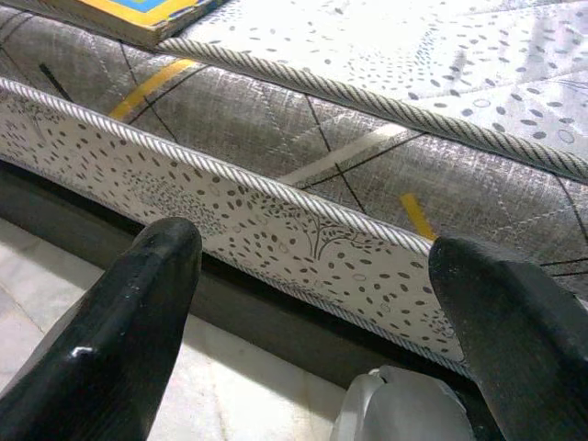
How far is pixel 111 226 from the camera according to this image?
1.435 ft

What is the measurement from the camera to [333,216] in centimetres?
23.8

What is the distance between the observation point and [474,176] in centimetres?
19.5

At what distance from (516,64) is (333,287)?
0.201 m

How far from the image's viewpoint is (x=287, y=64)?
0.221 metres

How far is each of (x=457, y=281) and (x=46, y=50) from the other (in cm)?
32.4

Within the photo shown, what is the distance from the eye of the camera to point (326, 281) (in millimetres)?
305

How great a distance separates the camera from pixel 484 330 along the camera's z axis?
7.6 centimetres

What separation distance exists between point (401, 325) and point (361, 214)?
0.406 ft

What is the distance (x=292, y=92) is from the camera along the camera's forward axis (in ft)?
0.716

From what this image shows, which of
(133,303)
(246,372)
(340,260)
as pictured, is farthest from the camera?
(246,372)

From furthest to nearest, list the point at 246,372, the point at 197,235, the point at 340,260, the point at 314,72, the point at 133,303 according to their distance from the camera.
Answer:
the point at 246,372 → the point at 340,260 → the point at 314,72 → the point at 197,235 → the point at 133,303

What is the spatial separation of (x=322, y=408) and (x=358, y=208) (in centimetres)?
36.8

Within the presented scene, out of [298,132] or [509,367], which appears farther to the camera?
[298,132]

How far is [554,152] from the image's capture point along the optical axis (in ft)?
0.604

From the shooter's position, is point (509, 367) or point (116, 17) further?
point (116, 17)

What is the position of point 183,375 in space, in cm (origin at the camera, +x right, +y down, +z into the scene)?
(-15.4, 21.0, 50.8)

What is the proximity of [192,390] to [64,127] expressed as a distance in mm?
362

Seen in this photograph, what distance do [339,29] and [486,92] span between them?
10.5 cm

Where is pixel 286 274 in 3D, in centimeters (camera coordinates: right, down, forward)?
(-0.9, 4.6, 32.8)

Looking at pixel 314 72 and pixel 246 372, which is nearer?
pixel 314 72

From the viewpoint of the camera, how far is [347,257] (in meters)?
0.265

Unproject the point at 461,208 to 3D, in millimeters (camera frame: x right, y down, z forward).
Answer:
(90, -7, 203)
